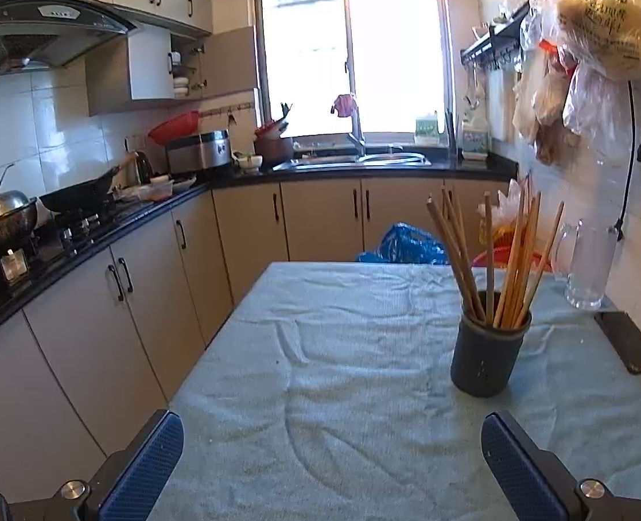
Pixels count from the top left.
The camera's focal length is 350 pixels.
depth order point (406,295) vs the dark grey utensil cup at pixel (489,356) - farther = Point (406,295)
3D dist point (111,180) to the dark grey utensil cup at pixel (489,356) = 138.9 centimeters
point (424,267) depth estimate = 68.4 centimeters
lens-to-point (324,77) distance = 197.7 centimeters
